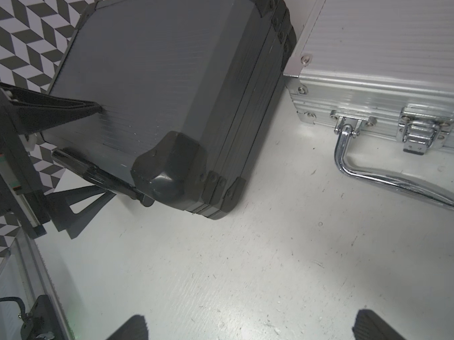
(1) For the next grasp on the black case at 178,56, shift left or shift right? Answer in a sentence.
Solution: That's left.
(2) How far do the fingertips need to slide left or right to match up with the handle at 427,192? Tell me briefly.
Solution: 5.5 in right to line up with the handle at 427,192.
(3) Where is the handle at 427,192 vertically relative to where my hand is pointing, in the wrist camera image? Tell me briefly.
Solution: Should be 0.6 in up.
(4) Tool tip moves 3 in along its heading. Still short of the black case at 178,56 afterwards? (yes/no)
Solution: yes
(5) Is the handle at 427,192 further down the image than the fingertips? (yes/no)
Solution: No.
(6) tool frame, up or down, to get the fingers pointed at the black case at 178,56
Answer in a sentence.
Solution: For pointing at the black case at 178,56, the required vertical shift in the gripper's own frame is up.
